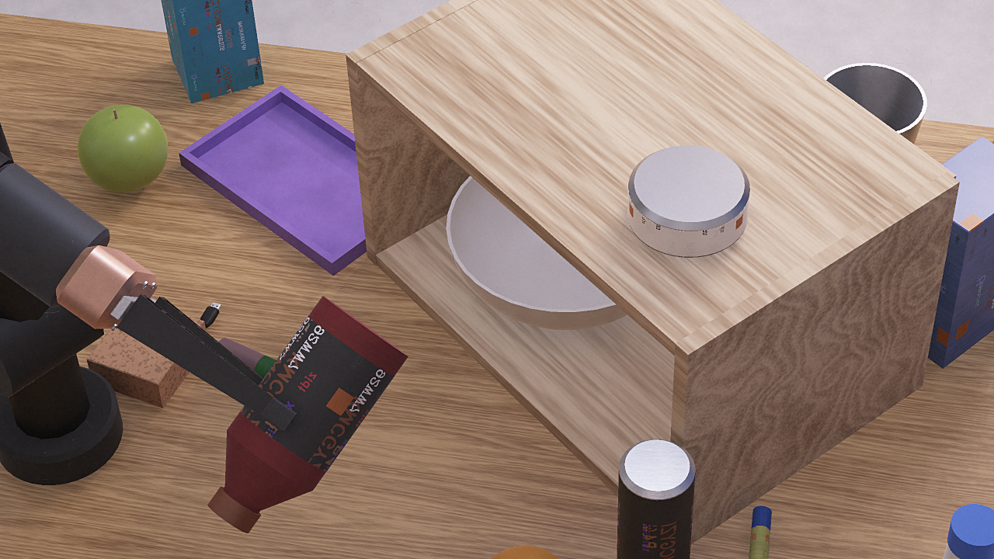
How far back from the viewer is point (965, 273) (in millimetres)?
1615

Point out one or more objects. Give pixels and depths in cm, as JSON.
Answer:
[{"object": "bottle", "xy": [325, 406], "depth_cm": 123.8}, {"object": "battery", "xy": [760, 532], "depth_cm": 156.9}]

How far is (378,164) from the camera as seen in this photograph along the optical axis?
1711mm

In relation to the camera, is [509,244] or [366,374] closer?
[366,374]

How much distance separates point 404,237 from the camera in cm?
178.9

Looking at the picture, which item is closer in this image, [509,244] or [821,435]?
[821,435]

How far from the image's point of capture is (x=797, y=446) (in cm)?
159.9

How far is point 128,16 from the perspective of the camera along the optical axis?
314.8 centimetres

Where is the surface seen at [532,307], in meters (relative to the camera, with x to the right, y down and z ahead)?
(0.028, 0.022, 1.644)

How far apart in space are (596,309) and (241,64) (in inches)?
18.66

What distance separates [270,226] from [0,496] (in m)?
0.340

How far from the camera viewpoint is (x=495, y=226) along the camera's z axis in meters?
1.769

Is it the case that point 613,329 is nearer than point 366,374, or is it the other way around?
point 366,374

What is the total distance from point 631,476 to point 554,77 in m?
0.329

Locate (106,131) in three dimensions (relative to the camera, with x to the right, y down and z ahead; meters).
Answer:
(-0.335, -0.127, 1.809)

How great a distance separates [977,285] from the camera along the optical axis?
1.643 m

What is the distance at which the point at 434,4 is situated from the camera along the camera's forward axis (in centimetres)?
314.8

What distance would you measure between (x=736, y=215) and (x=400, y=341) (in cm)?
37.9
